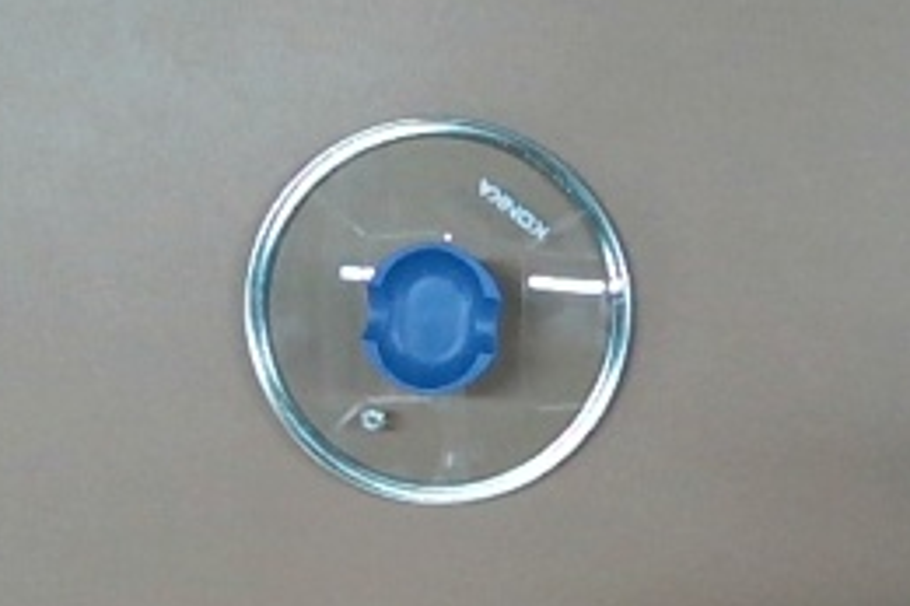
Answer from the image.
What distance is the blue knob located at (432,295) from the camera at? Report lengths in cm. 55.6
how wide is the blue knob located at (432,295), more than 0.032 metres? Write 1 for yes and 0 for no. 1
